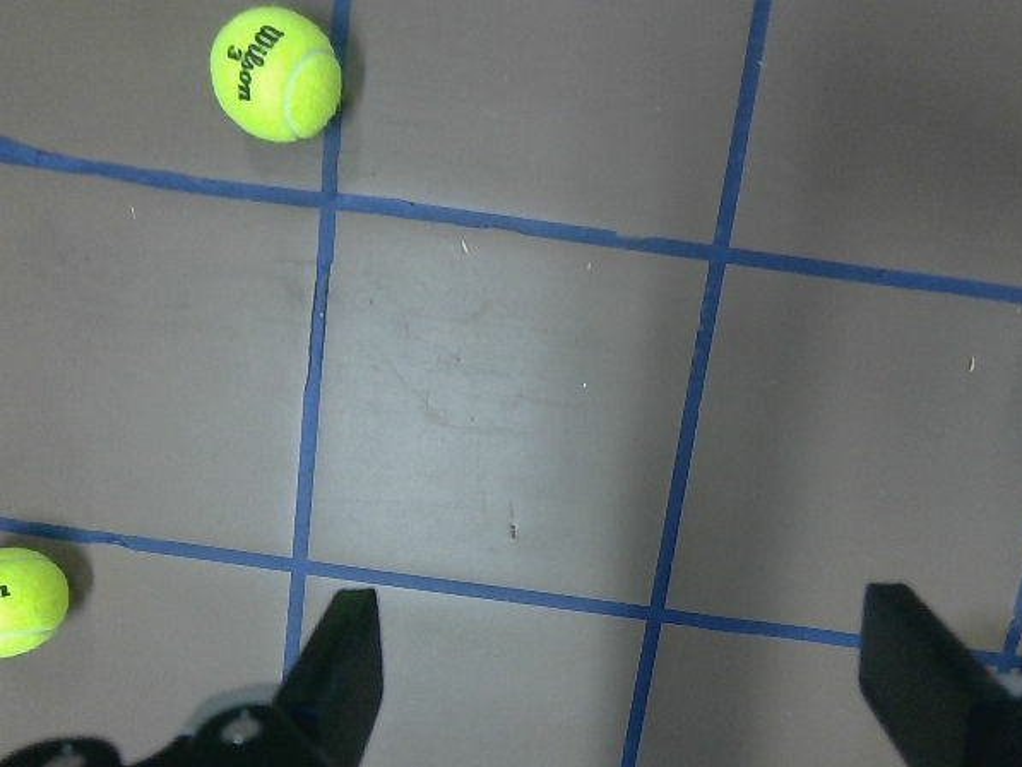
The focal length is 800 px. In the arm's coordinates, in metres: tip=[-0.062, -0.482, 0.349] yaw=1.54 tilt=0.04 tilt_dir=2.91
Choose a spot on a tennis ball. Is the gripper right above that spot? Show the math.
Tennis ball: pixel (276, 72)
Going straight down, the gripper lands at: (588, 378)
Gap right in the picture ≈ -0.157 m
Gap up in the picture ≈ 0.167 m
Picture right, in the arm's axes = (cos(yaw), sin(yaw)) = (cos(1.54), sin(1.54)) = (0.031, 1.000)
Picture up, in the arm's axes = (-sin(yaw), cos(yaw)) = (-1.000, 0.031)
Move = gap right × picture right + gap up × picture up = -0.157 × (0.031, 1.000) + 0.167 × (-1.000, 0.031) = (-0.172, -0.152) m
Goal = tip + move = (-0.062, -0.482) + (-0.172, -0.152) = (-0.234, -0.634) m
Length of the move = √((-0.172)² + (-0.152)²) = 0.230 m
Lined up (within 0.02 m)? 0.230 ≥ 0.02, so no
